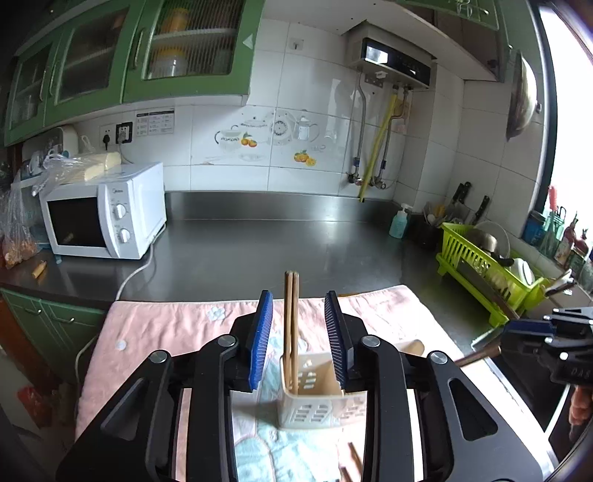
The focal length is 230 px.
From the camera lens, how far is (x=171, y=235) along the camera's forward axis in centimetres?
75.1

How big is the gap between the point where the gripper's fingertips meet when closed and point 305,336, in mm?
343

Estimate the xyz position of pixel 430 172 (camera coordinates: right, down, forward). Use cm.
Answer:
(62.5, -32.0, 92.7)

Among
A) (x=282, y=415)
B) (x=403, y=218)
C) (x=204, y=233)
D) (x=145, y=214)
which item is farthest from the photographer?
(x=403, y=218)

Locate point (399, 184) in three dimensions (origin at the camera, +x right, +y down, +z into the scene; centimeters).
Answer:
(51.3, -28.3, 106.6)

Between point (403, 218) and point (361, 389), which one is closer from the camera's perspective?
point (361, 389)

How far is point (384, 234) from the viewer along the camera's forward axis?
3.336 feet

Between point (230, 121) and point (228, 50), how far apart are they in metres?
0.36

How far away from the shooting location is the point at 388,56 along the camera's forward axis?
0.61 m

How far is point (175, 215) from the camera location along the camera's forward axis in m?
0.87

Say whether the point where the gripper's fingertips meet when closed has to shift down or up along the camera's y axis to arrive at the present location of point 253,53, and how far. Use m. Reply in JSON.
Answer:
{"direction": "up", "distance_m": 0.515}

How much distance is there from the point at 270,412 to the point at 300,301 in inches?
11.12

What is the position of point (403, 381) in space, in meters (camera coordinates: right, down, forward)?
(0.033, 0.045, 0.057)

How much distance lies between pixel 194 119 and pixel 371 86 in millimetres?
770

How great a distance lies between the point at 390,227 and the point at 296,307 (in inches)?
36.64

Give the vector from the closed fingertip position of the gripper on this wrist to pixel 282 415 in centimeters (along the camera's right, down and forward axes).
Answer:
(-2.0, 18.9, 9.9)

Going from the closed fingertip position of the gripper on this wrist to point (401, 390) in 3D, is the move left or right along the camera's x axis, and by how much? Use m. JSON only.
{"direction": "right", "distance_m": 0.032}

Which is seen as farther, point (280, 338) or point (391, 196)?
point (391, 196)

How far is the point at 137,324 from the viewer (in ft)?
1.21

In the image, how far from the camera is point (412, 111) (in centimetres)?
89.6

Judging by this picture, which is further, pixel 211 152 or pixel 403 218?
pixel 403 218

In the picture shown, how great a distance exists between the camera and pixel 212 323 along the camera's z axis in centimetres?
42.5

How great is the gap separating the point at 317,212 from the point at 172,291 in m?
0.72

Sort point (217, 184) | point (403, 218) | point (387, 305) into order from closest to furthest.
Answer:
point (387, 305), point (217, 184), point (403, 218)

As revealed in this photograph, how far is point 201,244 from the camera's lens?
727 millimetres

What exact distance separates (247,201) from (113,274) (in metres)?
0.60

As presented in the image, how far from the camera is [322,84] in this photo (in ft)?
2.59
